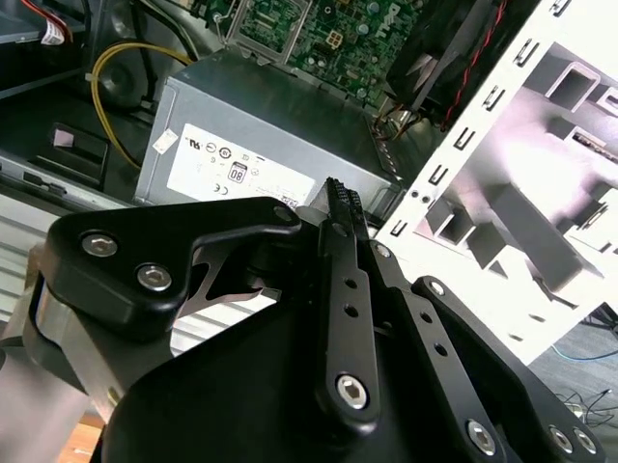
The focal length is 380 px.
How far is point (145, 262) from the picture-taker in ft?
0.25

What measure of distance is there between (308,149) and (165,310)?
0.506 feet

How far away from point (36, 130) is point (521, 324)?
0.55 meters

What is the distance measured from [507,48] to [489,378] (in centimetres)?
14.4

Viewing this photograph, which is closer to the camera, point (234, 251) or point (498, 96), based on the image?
point (234, 251)

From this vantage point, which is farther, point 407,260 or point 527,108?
point 407,260

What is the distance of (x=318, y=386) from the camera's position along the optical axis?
0.06m

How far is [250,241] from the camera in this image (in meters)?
0.10

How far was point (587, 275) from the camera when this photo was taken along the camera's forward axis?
0.862ft

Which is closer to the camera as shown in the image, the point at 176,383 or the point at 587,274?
the point at 176,383

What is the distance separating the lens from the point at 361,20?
30.0cm

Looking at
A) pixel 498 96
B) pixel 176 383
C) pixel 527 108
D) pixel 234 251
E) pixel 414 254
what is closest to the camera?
pixel 176 383

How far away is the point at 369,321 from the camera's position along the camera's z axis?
3.27 inches

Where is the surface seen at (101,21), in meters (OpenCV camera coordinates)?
(-0.171, -0.171, 0.313)

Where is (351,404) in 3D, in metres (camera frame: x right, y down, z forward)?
(0.007, 0.029, 0.062)

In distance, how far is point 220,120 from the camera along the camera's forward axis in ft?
0.67

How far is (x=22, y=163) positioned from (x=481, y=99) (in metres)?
0.24

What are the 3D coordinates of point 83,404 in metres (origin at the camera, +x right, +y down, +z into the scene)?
(-0.244, 0.192, 0.411)

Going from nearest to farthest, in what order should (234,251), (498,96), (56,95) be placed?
(234,251) → (498,96) → (56,95)

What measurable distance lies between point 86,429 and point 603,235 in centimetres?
104.9

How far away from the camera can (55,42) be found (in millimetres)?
266

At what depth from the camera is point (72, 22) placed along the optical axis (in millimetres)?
302

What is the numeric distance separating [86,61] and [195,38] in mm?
97
